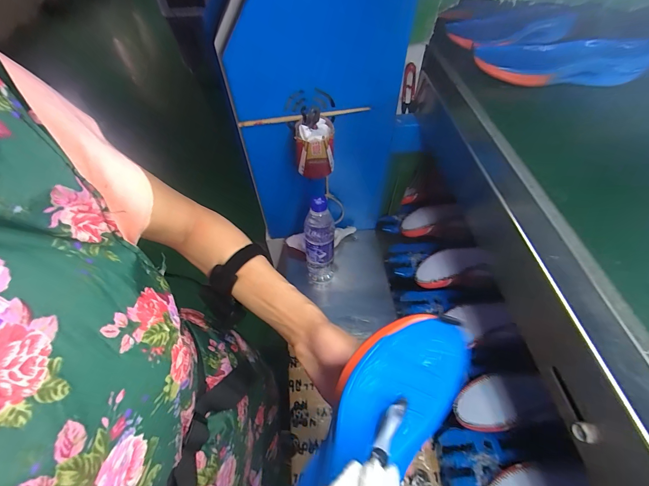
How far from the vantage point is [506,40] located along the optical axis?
0.525 metres

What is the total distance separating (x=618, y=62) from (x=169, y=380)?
705mm

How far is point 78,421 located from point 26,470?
0.024m

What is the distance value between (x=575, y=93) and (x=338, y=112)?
372 mm

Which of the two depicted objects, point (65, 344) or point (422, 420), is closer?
point (65, 344)

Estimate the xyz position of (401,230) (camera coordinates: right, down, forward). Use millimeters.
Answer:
(200, -33, 804)

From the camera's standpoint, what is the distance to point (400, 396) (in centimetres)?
28.6

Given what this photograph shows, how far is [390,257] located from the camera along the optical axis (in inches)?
30.87

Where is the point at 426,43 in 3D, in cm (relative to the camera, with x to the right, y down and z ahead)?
(16.2, -31.7, 49.0)

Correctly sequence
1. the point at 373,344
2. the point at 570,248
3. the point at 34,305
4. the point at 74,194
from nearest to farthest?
the point at 34,305 → the point at 74,194 → the point at 373,344 → the point at 570,248

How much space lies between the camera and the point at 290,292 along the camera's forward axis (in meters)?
0.371

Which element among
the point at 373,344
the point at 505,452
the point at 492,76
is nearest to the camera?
the point at 373,344

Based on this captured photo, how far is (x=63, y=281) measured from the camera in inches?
6.66

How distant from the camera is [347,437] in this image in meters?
0.270

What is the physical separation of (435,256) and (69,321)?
2.285 ft

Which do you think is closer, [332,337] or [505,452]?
[332,337]

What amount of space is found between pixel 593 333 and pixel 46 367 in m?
0.376

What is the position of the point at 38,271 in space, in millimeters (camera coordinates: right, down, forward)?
(-151, 15, 161)

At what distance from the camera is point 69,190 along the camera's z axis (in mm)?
171

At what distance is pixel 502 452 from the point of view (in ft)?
1.808

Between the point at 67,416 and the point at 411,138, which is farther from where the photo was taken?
the point at 411,138

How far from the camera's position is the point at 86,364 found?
16.7cm
